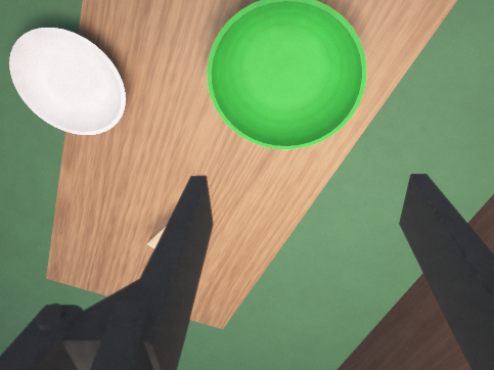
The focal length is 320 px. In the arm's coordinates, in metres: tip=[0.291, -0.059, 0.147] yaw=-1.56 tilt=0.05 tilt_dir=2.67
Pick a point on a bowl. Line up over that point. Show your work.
Bowl: at (286, 72)
Going straight down, the gripper lands at: (294, 73)
Gap right in the image ≈ -0.006 m
Gap up in the image ≈ 0.000 m
Image right, in the arm's axes = (cos(yaw), sin(yaw)) = (cos(-1.56), sin(-1.56)) = (0.011, -1.000)
Image up, in the arm's axes = (-sin(yaw), cos(yaw)) = (1.000, 0.011)
Move = gap right × image right + gap up × image up = -0.006 × (0.011, -1.000) + 0.000 × (1.000, 0.011) = (0.000, 0.006) m
Goal = tip + move = (0.291, -0.059) + (0.000, 0.006) = (0.291, -0.053) m
Distance to move = √(0.000² + 0.006²) = 0.006 m
Lined up before the move (within 0.02 m)? 0.006 < 0.02, so yes
